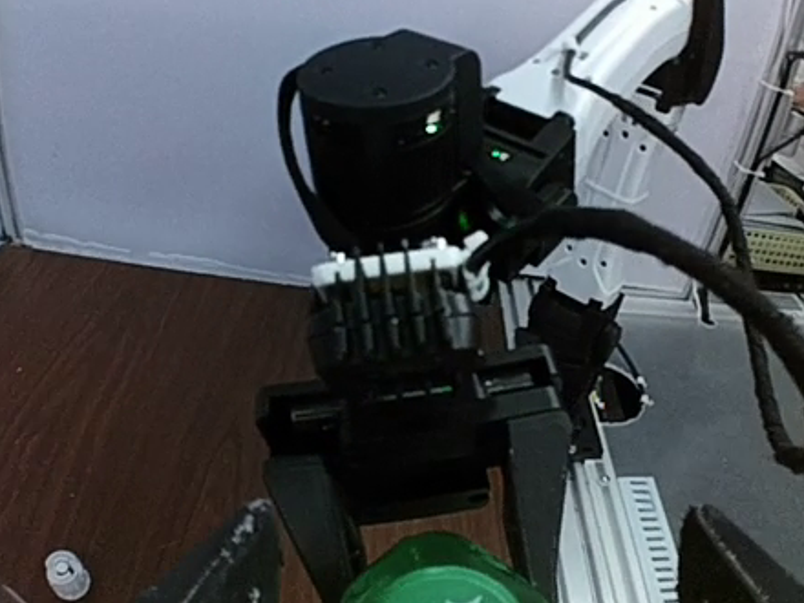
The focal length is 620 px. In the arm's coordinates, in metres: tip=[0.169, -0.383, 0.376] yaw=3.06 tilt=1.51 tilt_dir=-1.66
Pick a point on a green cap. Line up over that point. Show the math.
Green cap: pixel (454, 598)
Going straight down, the gripper lands at: (473, 561)
Offset right in the image ≈ -0.003 m
Offset up in the image ≈ -0.006 m
Image right, in the arm's axes = (cos(yaw), sin(yaw)) = (cos(3.06), sin(3.06)) = (-0.997, 0.082)
Image up, in the arm's axes = (-sin(yaw), cos(yaw)) = (-0.082, -0.997)
Move = offset right × image right + offset up × image up = -0.003 × (-0.997, 0.082) + (-0.006) × (-0.082, -0.997) = (0.003, 0.006) m
Goal = tip + move = (0.169, -0.383) + (0.003, 0.006) = (0.172, -0.377) m
Distance to move = √(0.003² + 0.006²) = 0.007 m
Lined up before moving (within 0.02 m)? 0.007 < 0.02, so yes
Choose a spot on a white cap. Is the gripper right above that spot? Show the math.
White cap: pixel (66, 571)
Going straight down, the gripper lands at: (473, 561)
Offset right in the image ≈ -0.263 m
Offset up in the image ≈ 0.118 m
Image right, in the arm's axes = (cos(yaw), sin(yaw)) = (cos(3.06), sin(3.06)) = (-0.997, 0.082)
Image up, in the arm's axes = (-sin(yaw), cos(yaw)) = (-0.082, -0.997)
Move = offset right × image right + offset up × image up = -0.263 × (-0.997, 0.082) + 0.118 × (-0.082, -0.997) = (0.253, -0.139) m
Goal = tip + move = (0.169, -0.383) + (0.253, -0.139) = (0.422, -0.522) m
Distance to move = √(0.253² + (-0.139)²) = 0.289 m
Lined up (within 0.02 m)? 0.289 ≥ 0.02, so no
